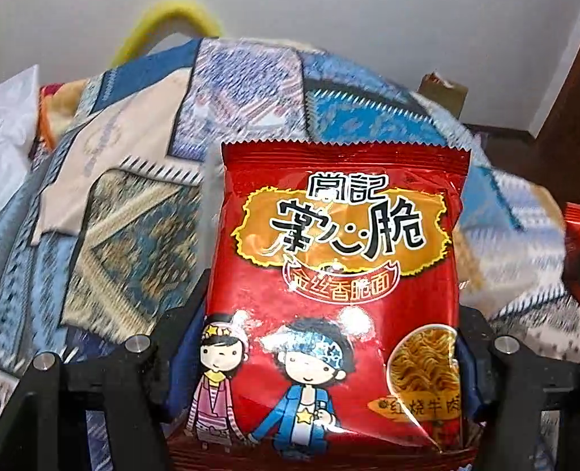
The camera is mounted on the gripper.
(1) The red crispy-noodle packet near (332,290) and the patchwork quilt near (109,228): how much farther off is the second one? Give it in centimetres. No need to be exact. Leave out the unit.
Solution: 22
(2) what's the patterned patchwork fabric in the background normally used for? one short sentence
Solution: It's normally used as a cover for a bed or sofa.
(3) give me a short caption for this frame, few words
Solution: Gripper holding a snack noodle packet
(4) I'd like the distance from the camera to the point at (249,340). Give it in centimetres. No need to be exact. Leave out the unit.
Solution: 9
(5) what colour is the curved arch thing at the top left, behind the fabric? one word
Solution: Yellow
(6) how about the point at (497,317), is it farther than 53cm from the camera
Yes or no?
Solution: no
